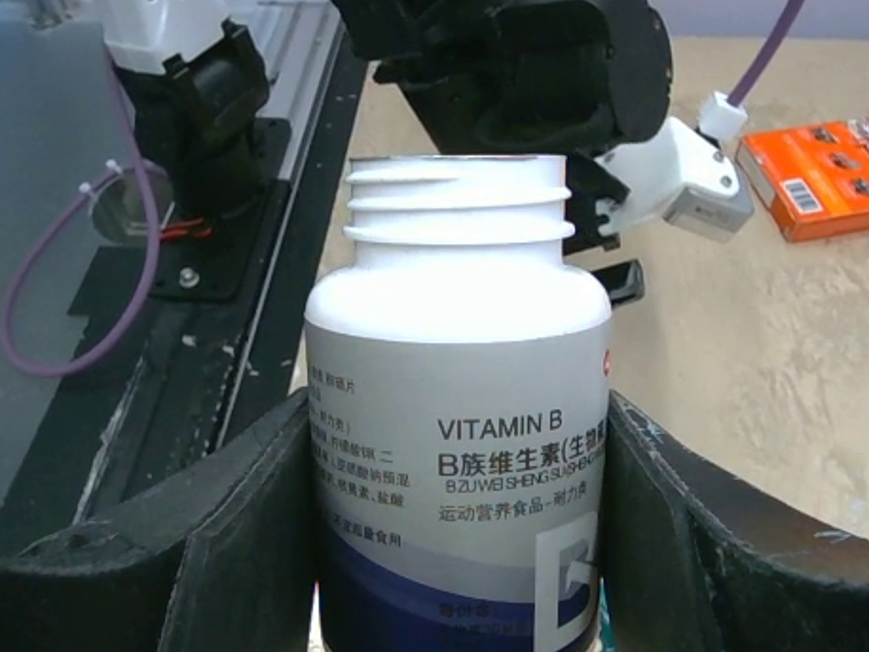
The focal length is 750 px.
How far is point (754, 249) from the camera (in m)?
0.552
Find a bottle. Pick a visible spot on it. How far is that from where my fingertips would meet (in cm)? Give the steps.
Where the fingertips would meet: pixel (461, 404), depth ≈ 14.9 cm
Bottle: pixel (460, 345), depth ≈ 10.1 cm
Ahead = object depth - fingertip depth = 10.1 - 14.9 = -4.8 cm
Right of the fingertips ≈ 0.0 cm
Down from the fingertips ≈ -1.4 cm
Total distance = sqrt(ahead^2 + right^2 + down^2) = sqrt((-4.8)^2 + 0.0^2 + (-1.4)^2) = 5.0 cm
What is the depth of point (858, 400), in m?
0.471
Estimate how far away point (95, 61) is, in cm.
70.4
